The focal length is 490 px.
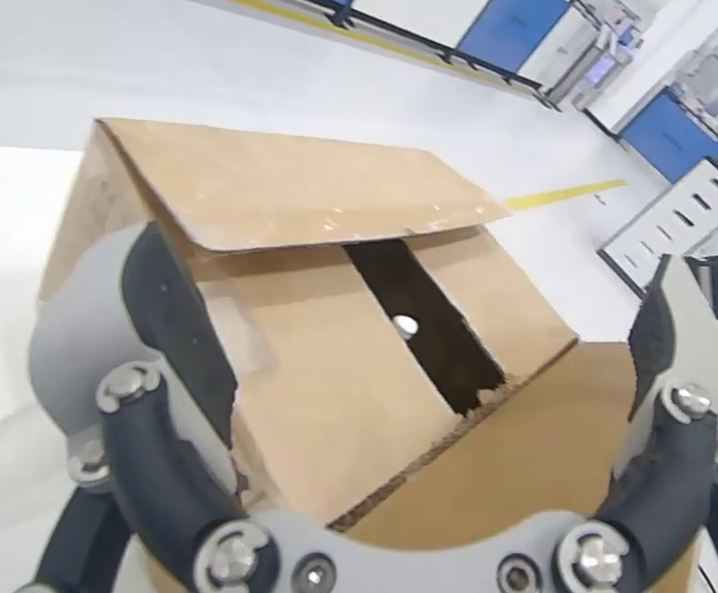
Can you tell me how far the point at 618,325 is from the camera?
8.452ft

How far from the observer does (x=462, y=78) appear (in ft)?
11.865

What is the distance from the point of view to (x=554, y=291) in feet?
8.013

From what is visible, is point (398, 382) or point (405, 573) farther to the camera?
point (398, 382)

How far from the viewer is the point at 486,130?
320.8 centimetres

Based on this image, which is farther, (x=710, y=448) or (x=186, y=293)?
(x=186, y=293)

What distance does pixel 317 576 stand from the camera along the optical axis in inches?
2.64

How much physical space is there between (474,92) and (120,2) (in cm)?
255.9

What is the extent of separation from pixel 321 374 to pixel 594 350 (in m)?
0.242

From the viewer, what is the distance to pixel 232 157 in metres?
0.294

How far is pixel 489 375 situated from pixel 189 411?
27.4cm

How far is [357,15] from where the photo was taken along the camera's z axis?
2869 mm

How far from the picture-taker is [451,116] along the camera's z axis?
3012mm

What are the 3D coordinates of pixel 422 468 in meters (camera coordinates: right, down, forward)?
(0.031, 0.082, 0.242)

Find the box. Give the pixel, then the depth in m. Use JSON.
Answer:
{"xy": [323, 347], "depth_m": 0.255}

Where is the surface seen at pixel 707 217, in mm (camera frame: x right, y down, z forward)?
(1936, -422, 2476)

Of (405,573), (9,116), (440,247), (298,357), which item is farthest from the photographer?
(9,116)

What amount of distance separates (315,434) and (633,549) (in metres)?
0.171
